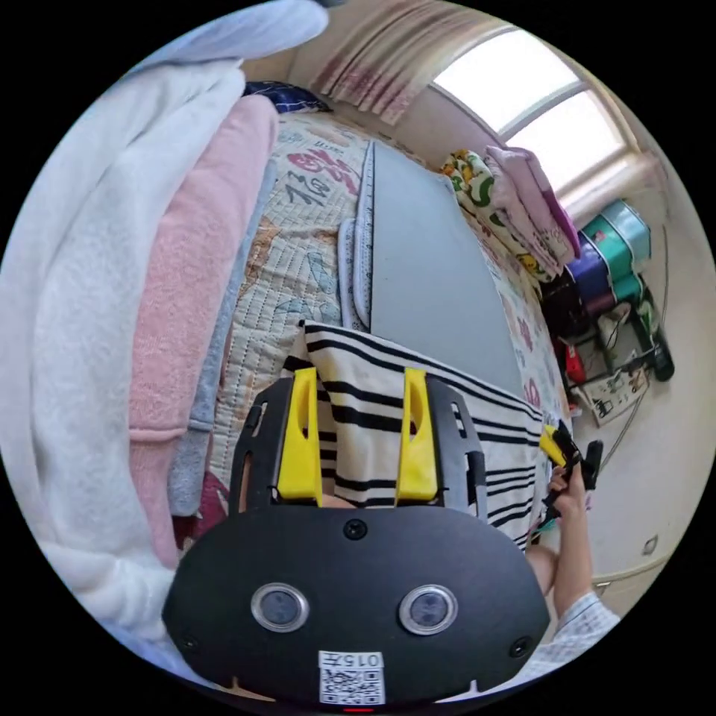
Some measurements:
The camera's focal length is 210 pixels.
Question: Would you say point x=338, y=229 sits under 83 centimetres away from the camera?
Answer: yes

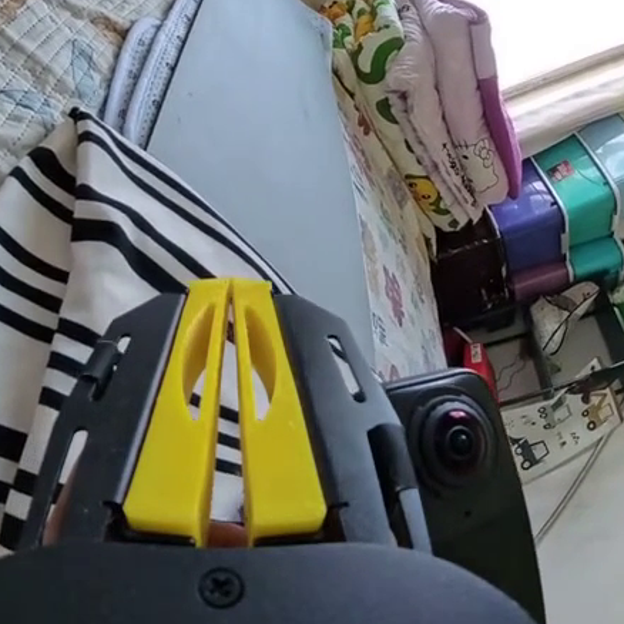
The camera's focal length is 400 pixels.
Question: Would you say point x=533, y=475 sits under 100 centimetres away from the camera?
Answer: no

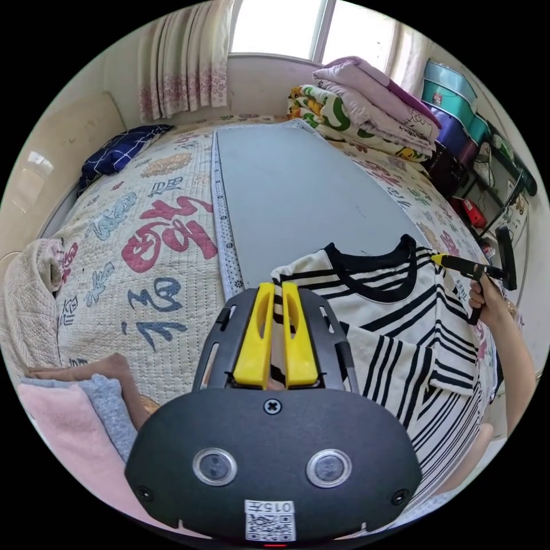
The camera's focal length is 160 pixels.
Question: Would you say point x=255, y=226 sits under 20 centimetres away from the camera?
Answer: no

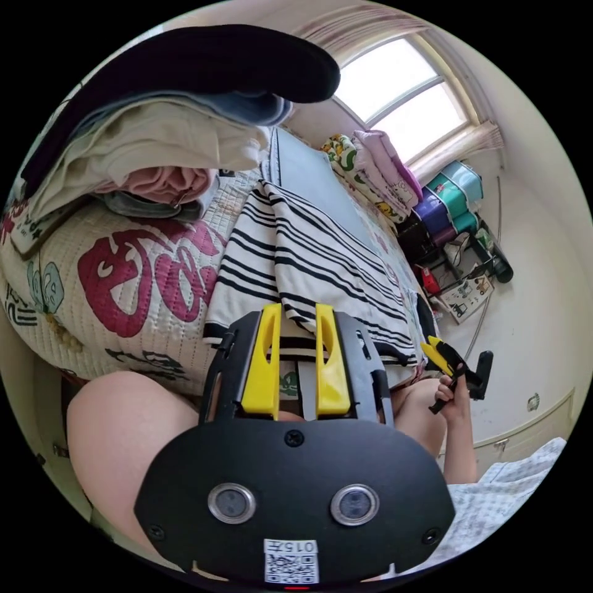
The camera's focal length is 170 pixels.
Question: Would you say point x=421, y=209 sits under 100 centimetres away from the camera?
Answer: no

